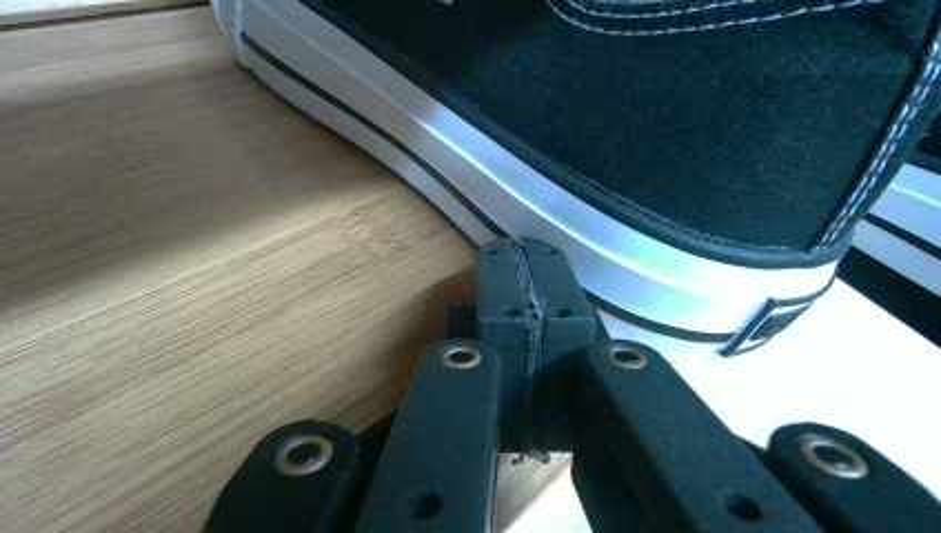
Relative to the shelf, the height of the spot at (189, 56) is 0.0cm.
